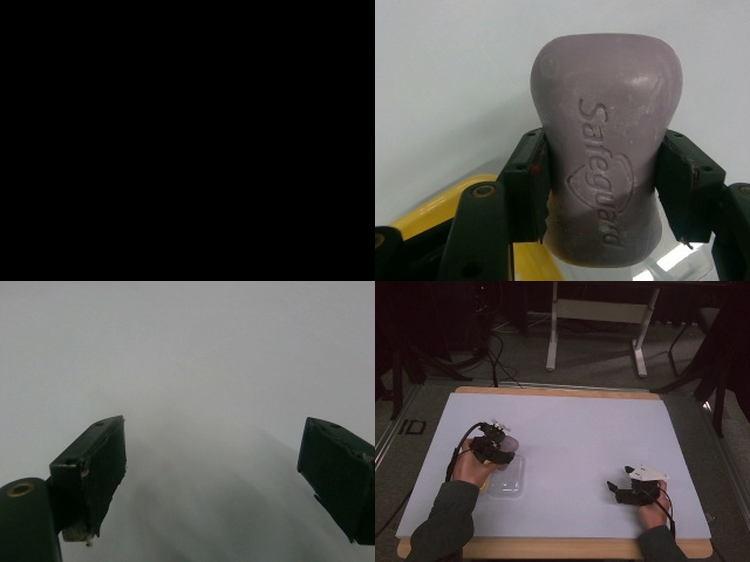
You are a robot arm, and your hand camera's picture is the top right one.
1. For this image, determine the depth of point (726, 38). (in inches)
About 7.6 inches.
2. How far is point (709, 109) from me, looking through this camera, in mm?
About 182 millimeters.
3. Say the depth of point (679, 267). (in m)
About 0.162 meters.
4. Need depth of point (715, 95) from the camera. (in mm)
About 184 millimeters.
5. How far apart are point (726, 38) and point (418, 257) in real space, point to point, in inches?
About 9.3 inches.
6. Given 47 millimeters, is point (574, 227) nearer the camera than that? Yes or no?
No.
